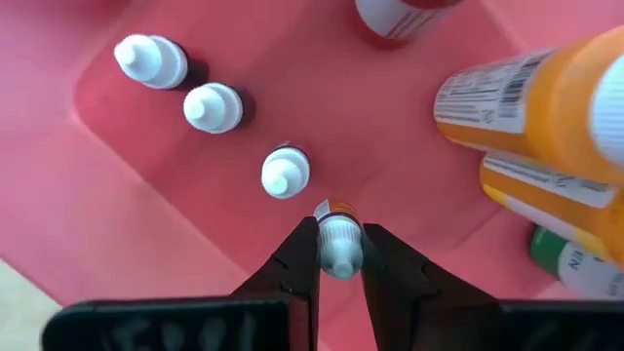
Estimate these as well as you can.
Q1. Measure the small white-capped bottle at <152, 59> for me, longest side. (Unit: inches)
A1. 1.0

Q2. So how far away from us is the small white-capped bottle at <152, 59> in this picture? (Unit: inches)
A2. 3.9

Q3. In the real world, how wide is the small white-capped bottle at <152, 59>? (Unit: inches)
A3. 0.6

